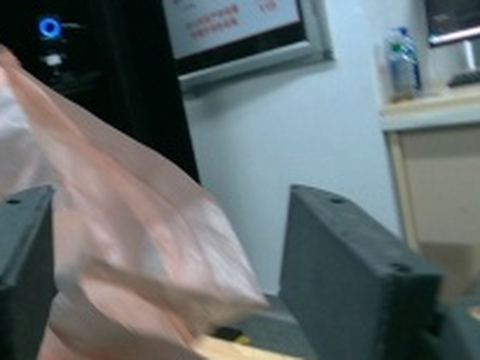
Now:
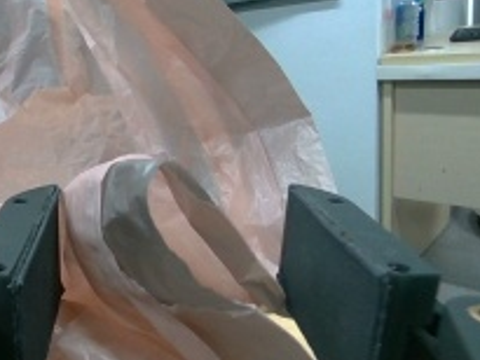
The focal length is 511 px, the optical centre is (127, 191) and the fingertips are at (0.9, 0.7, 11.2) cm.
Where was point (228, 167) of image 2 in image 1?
[167, 245]
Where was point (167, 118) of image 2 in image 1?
[117, 217]
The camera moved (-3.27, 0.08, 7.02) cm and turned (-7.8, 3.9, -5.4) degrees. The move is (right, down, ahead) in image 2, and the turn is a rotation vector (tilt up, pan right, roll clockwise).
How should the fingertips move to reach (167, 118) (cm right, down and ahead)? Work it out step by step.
Match in image 1: (117, 217)
Lens distortion: small
With the camera's turn undone = (117, 217) rotated by (7.8, -3.9, 5.4) degrees = (83, 145)
Parallax in x = 83 - 167 = -84 px
Pixels from centre = 83 - 127 = -44 px
Depth = (focal length * move right - pixels from centre * move ahead) / parallax = (511 * (-3.27) - (-44) * 7.02) / (-84) = (-1670.97 - (-308.88)) / (-84) = -1362.09 / (-84) = 16.2 cm
Right of the camera = (x - centre x) * depth / focal length = (167 - 127) * 16.2 / 511 = 1.3 cm
Down from the camera = (y - centre y) * depth / focal length = (118 - 191) * 16.2 / 511 = -2.3 cm
Offset = (right, down, depth) - fingertips = (1.3, -2.3, 16.2) - (0.9, 0.7, 11.2) = (0.4, -3.0, 5.0) cm
Between the fingers? no
